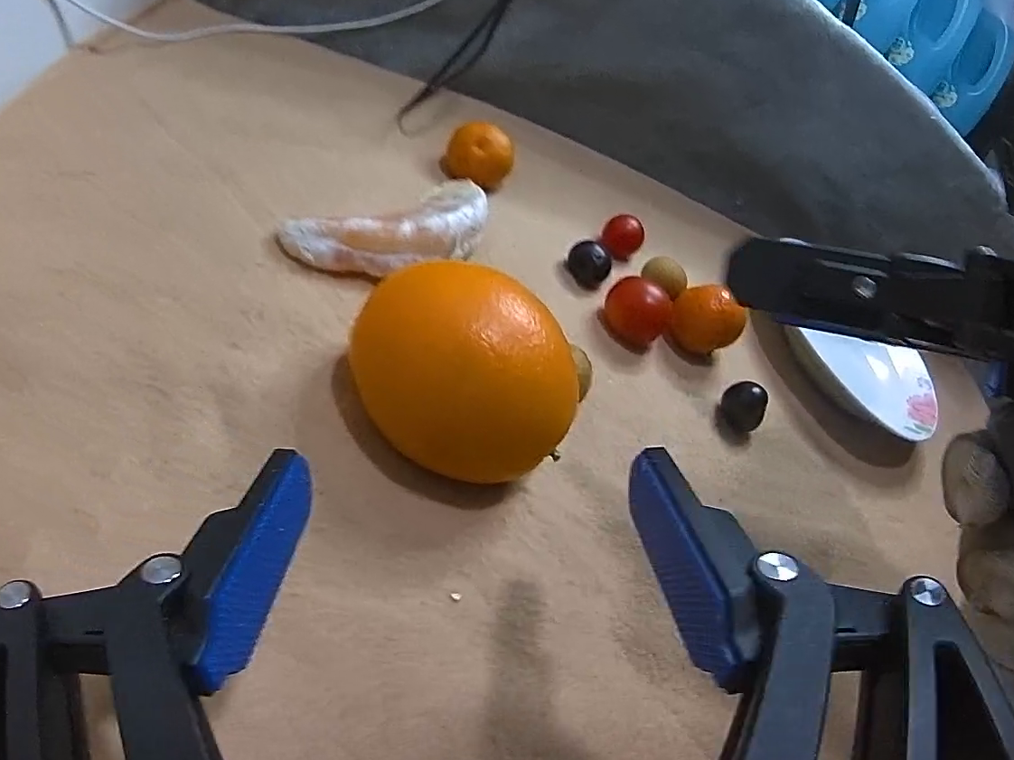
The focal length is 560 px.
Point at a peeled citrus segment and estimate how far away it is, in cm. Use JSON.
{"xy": [445, 226], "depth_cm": 22.7}
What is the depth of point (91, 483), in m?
0.121
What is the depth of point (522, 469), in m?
0.159
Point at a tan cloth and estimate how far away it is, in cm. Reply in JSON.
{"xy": [59, 360], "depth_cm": 13.9}
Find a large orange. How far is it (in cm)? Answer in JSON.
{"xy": [461, 360], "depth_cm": 14.5}
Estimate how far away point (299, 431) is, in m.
0.161
